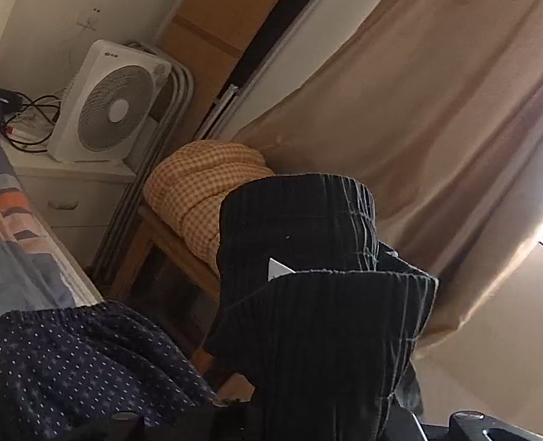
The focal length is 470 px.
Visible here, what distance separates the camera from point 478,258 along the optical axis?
913mm

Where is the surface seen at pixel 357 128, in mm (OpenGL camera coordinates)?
(202, 223, -1089)

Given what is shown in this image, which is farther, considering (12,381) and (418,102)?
(418,102)

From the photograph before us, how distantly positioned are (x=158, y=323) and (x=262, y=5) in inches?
36.38

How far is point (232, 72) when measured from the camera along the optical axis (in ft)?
4.170

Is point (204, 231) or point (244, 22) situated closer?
point (204, 231)

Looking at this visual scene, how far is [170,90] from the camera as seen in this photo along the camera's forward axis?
1234 millimetres

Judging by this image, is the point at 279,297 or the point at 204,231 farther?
the point at 204,231

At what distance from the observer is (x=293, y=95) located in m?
1.160

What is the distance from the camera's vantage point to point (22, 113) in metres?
1.152

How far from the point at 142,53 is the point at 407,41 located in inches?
25.67

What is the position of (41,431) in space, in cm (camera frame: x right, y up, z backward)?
(-14.1, -12.2, -23.6)

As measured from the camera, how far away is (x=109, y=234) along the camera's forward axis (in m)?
1.306

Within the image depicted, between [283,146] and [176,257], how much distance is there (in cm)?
39.0

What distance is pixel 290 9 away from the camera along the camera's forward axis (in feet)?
4.058

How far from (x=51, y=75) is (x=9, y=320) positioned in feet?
3.610

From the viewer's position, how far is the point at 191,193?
94.1 cm

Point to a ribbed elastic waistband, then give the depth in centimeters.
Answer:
[318,307], 8.4 centimeters
